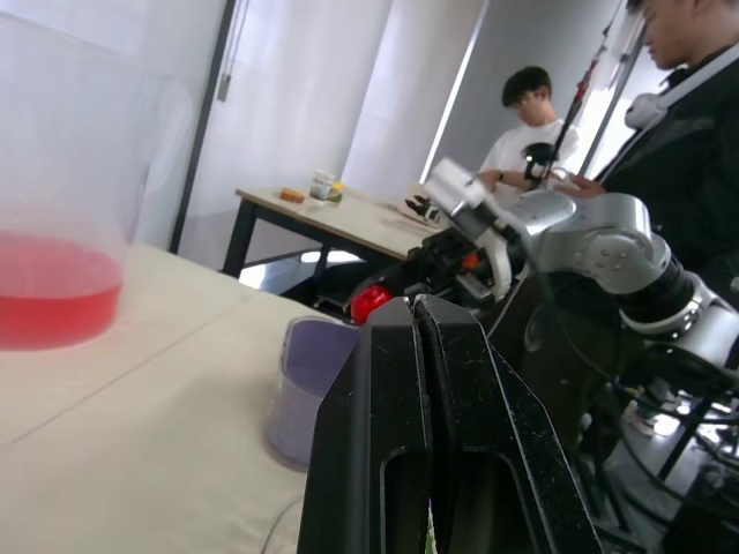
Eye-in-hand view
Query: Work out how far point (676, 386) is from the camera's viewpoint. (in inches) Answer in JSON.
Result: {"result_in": 15.2}
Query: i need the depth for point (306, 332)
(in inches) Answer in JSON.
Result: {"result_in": 17.7}
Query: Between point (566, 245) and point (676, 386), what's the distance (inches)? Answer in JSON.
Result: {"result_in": 6.4}
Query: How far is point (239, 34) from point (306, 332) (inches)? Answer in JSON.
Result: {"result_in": 42.9}
